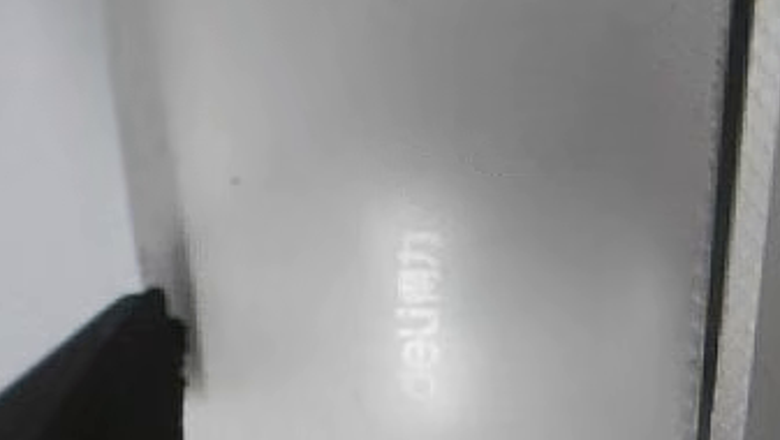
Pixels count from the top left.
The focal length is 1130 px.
1. How far sideways must you move the gripper to be aligned with the eraser?
0.008 meters to the left.
2. Tell me whether the jaws would still fall short of the eraser once pushed 0.021 meters along their axis. Answer yes or no.
no
